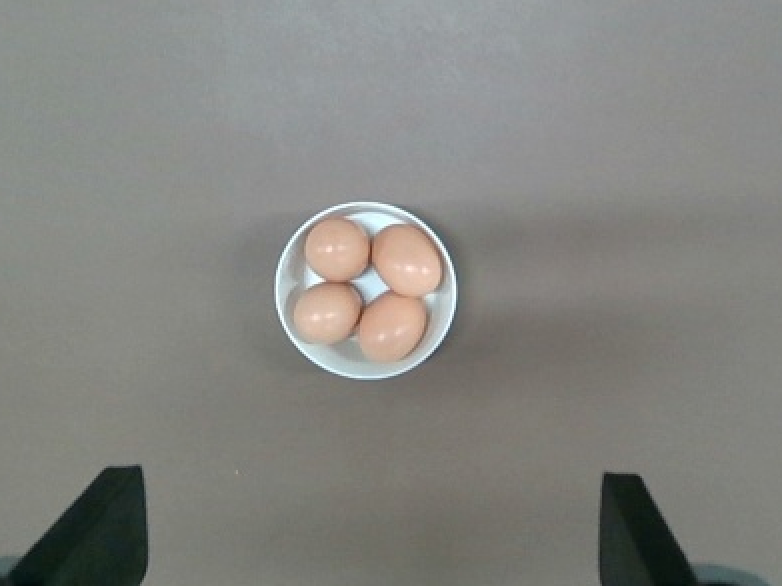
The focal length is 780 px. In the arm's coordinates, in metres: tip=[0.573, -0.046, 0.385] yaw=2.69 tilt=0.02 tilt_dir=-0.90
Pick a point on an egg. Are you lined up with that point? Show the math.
Egg: pixel (407, 259)
Going straight down, the gripper lands at: (421, 243)
Error right in the picture ≈ -0.010 m
Error up in the picture ≈ -0.010 m
Picture right, in the arm's axes = (cos(yaw), sin(yaw)) = (cos(2.69), sin(2.69)) = (-0.900, 0.436)
Picture up, in the arm's axes = (-sin(yaw), cos(yaw)) = (-0.436, -0.900)
Move = error right × picture right + error up × picture up = -0.010 × (-0.900, 0.436) + (-0.010) × (-0.436, -0.900) = (0.013, 0.005) m
New position = tip + move = (0.573, -0.046) + (0.013, 0.005) = (0.586, -0.041) m
Length of the move = √(0.013² + 0.005²) = 0.014 m
Lined up (within 0.02 m)? 0.014 < 0.02, so yes
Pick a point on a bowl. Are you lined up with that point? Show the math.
Bowl: pixel (343, 359)
Going straight down, the gripper lands at: (421, 243)
Error right in the picture ≈ -0.055 m
Error up in the picture ≈ -0.080 m
Picture right, in the arm's axes = (cos(yaw), sin(yaw)) = (cos(2.69), sin(2.69)) = (-0.900, 0.436)
Picture up, in the arm's axes = (-sin(yaw), cos(yaw)) = (-0.436, -0.900)
Move = error right × picture right + error up × picture up = -0.055 × (-0.900, 0.436) + (-0.080) × (-0.436, -0.900) = (0.084, 0.048) m
New position = tip + move = (0.573, -0.046) + (0.084, 0.048) = (0.657, 0.002) m
Length of the move = √(0.084² + 0.048²) = 0.097 m
Lined up (within 0.02 m)? 0.097 ≥ 0.02, so no
